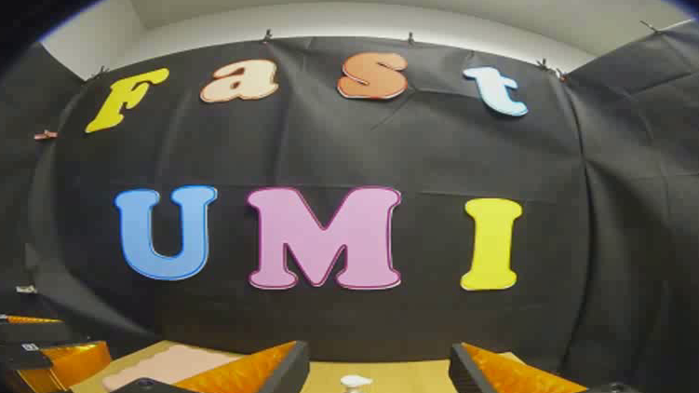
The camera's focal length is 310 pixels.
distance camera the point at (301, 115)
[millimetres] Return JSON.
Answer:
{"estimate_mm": 778}
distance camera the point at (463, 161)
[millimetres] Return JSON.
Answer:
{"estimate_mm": 747}
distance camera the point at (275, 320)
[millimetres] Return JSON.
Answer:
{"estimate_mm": 684}
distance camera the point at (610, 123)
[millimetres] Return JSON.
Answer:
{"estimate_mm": 724}
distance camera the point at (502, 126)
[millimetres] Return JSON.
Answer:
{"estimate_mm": 785}
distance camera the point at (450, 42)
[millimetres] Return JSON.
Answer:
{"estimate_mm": 1222}
